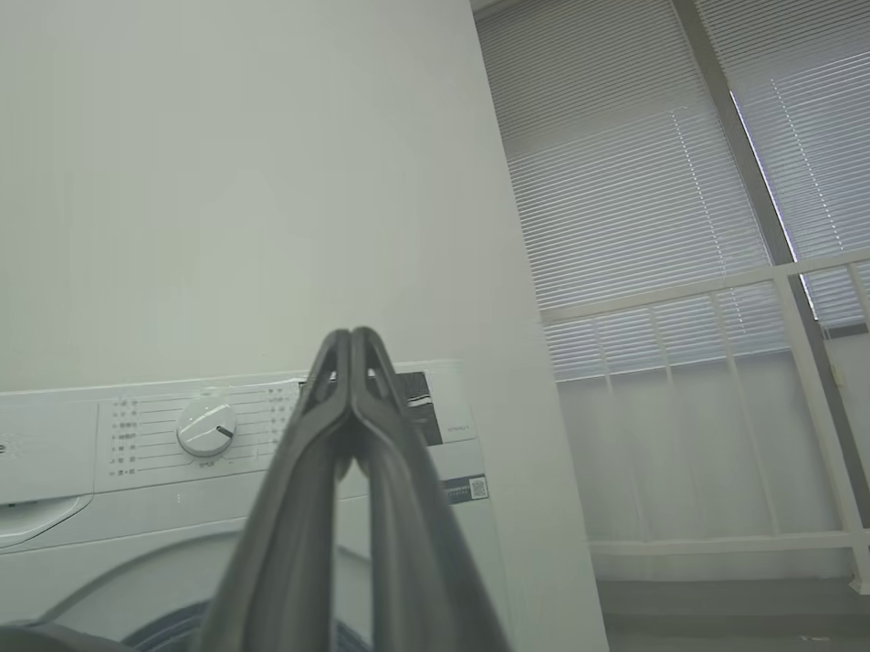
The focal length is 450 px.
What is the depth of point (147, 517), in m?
0.40
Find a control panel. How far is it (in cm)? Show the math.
Location: (207, 428)
Opposite edges: (60, 390), (70, 497)
Span in the image = √((70 − 60)² + (497 − 390)²) = 107 px
True span ≈ 9.5 cm
Distance from the camera = focal length × true span / span in the image = 450 × 9.5 / 107 = 40.0 cm
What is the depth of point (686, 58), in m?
1.84
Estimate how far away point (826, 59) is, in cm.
163.7
